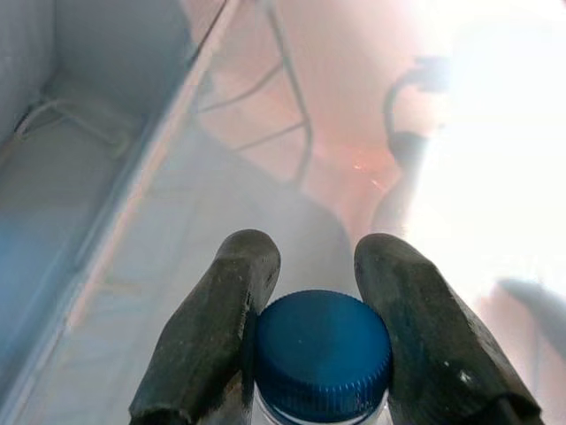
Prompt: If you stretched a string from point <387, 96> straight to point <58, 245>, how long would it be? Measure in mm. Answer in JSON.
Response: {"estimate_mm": 338}

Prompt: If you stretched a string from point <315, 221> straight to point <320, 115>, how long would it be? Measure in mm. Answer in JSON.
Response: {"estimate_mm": 92}

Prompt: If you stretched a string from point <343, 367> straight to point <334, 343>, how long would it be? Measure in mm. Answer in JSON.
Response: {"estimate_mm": 5}

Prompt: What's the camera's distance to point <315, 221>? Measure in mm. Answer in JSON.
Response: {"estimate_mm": 316}

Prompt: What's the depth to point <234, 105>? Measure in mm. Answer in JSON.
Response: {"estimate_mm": 282}

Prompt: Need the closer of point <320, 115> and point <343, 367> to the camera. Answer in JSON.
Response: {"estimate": "point <343, 367>"}

